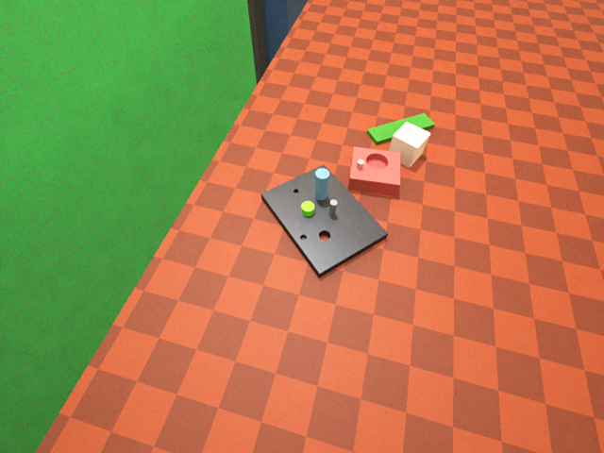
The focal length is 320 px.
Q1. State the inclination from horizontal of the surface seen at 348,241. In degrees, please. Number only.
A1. 0

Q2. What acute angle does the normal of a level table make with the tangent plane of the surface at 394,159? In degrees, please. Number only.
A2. 90

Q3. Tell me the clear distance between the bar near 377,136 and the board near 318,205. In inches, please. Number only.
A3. 4

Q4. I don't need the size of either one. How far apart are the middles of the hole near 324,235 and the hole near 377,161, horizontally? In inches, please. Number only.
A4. 5

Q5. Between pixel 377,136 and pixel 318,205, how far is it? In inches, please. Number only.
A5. 6

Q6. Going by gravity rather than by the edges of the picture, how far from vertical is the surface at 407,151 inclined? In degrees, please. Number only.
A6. 0

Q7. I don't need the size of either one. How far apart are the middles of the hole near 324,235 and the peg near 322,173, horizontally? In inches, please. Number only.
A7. 2

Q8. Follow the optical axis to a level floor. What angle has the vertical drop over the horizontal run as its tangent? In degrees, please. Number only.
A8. 56

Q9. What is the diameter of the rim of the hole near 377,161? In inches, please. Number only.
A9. 1

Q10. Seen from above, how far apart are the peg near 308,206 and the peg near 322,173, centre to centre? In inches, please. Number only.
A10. 1

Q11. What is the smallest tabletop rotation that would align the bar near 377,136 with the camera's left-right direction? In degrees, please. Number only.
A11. 23

